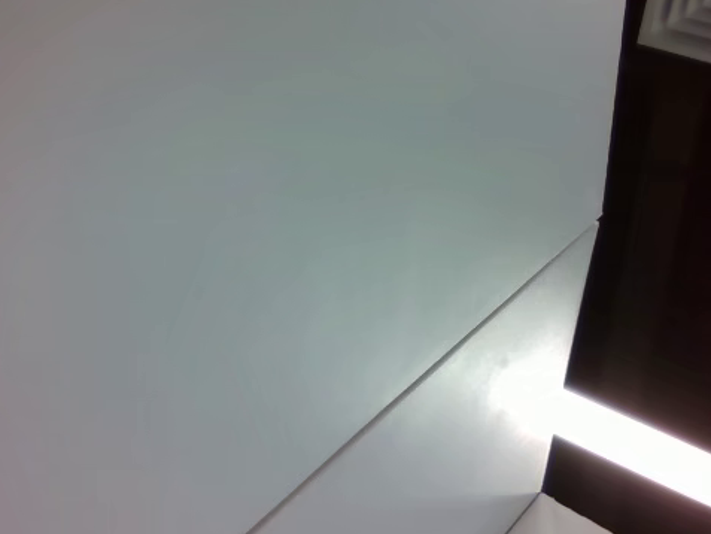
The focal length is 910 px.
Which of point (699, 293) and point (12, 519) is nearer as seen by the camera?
point (12, 519)

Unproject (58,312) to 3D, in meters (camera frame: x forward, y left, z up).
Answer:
(0.401, 0.132, -0.020)

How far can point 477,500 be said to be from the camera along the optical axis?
3.127 feet

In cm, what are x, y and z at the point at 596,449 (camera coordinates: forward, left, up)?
(300.7, -77.4, -58.7)

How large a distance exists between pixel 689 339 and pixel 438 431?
8.148ft

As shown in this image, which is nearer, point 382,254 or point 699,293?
point 382,254

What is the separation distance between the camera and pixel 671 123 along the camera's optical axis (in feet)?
8.958

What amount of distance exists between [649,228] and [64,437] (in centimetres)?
274.3

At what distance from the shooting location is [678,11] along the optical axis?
2.421m

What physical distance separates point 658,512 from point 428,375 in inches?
108.50

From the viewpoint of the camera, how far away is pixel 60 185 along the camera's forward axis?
37.8 centimetres

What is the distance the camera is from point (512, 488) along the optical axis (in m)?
1.037

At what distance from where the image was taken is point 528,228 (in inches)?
31.48

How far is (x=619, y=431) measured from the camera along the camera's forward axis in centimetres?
302.9

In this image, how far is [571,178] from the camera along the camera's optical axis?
0.841 meters

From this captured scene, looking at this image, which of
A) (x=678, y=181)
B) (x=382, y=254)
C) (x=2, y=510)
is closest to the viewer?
(x=2, y=510)

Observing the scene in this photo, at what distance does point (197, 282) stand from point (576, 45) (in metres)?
0.428

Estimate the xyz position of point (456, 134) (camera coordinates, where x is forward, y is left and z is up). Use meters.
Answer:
(0.639, -0.071, 0.093)

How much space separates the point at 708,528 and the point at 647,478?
1.184 feet

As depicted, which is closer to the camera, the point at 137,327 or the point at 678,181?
the point at 137,327

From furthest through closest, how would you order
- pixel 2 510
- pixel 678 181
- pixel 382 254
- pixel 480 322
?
pixel 678 181, pixel 480 322, pixel 382 254, pixel 2 510

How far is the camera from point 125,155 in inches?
15.81

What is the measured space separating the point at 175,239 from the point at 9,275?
9.2 centimetres
